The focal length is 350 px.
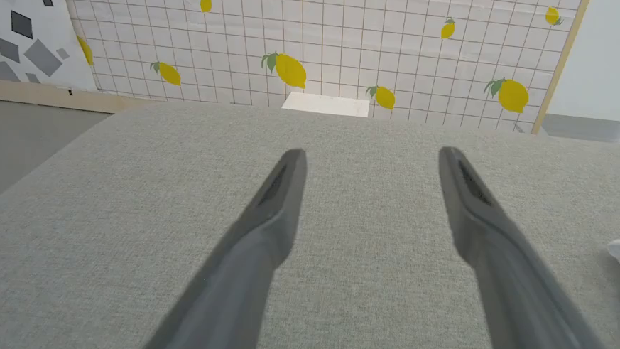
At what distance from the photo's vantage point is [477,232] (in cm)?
8.9

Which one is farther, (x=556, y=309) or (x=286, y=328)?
(x=286, y=328)

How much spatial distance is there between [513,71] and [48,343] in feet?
3.138

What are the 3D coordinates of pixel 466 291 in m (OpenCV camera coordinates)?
(0.104, 0.078, 0.228)

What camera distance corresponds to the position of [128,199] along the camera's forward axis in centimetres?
32.2

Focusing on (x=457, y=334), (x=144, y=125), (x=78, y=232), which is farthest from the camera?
(x=144, y=125)

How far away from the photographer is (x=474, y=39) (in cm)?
78.2

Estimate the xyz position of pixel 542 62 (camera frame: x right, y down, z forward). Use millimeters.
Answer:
(582, -279, 777)

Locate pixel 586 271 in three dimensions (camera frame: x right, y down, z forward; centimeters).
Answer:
(19.9, 7.2, 23.3)

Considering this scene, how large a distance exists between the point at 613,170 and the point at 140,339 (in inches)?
17.44

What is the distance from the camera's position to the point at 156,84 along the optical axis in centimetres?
105.6

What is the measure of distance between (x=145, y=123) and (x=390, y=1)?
2.022ft

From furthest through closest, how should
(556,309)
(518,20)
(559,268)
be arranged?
(518,20), (559,268), (556,309)

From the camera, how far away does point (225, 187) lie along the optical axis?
32.7cm

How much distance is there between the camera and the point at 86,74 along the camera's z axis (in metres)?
1.082

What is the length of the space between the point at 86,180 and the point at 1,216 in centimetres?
6.5

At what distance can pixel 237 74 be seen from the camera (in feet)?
3.219

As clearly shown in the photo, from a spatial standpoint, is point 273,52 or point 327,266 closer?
point 327,266

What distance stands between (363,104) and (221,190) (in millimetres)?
679

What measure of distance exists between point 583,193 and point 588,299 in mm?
130

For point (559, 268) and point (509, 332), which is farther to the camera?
point (559, 268)

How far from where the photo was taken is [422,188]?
0.312 metres

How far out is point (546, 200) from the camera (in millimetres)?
293
